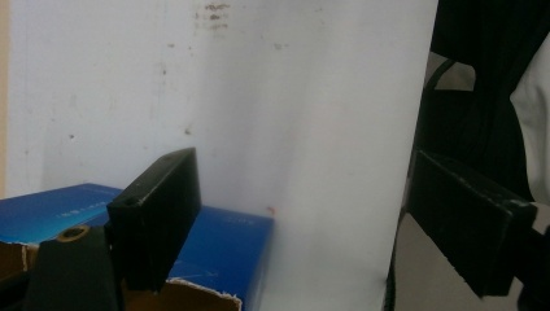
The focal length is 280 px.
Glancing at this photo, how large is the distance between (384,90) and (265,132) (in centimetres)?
13.9

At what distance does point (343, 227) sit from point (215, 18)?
0.28 meters

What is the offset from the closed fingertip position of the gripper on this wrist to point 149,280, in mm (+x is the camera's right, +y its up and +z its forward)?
(-43, -26, -38)

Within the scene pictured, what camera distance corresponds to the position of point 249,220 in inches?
12.38

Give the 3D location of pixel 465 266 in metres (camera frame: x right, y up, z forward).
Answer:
(0.052, -0.031, 0.077)

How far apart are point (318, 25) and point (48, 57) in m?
0.33

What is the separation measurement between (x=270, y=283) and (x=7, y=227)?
0.25 meters

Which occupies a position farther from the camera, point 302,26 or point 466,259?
point 302,26

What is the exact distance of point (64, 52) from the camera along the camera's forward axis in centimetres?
34.4

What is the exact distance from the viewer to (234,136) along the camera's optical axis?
32.8 cm

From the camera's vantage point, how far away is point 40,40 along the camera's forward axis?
34.6 cm

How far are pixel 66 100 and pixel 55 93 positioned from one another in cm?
1.8

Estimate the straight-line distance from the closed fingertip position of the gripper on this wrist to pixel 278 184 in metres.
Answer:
0.21

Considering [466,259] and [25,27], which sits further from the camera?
[25,27]

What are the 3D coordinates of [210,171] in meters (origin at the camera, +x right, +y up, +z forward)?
(-0.077, -0.019, 0.335)

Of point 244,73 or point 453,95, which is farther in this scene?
point 453,95

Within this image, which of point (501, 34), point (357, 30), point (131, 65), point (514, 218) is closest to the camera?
point (514, 218)

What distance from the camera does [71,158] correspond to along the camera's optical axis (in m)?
0.35

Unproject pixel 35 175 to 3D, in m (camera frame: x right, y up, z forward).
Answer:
(-0.311, -0.026, 0.363)

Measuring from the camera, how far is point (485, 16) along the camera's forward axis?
389 mm

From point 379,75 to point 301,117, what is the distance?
0.10 metres

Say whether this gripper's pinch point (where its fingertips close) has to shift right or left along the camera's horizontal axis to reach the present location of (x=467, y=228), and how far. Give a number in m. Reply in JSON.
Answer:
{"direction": "right", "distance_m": 0.042}

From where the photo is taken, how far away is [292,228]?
32.9cm

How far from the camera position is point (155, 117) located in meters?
0.34

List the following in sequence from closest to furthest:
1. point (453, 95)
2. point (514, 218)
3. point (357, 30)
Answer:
point (514, 218), point (357, 30), point (453, 95)

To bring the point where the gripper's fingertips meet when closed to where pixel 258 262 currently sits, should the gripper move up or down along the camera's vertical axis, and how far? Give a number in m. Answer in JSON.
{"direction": "down", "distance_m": 0.080}

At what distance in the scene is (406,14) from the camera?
296 mm
